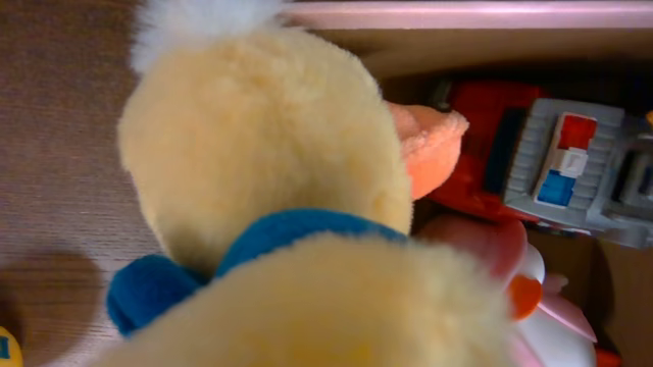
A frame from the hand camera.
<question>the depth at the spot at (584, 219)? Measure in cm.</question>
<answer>11 centimeters</answer>
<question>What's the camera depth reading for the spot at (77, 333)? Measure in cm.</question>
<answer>20 centimeters</answer>
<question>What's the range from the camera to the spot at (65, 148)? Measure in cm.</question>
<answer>18 centimeters</answer>
